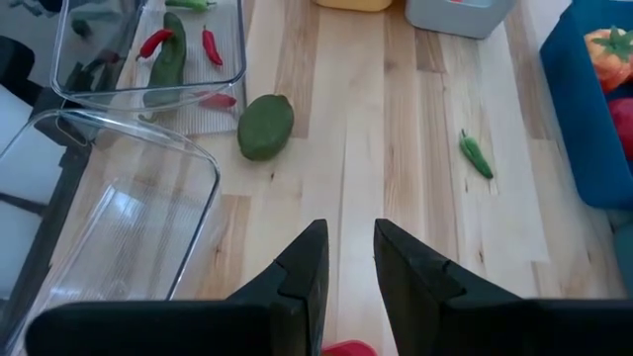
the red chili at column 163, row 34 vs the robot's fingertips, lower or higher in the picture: higher
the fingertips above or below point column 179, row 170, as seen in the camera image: below
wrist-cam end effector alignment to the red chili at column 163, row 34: left 0.190 m, then up 0.085 m
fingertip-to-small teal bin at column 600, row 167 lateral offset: right 0.278 m
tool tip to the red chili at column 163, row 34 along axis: 0.299 m
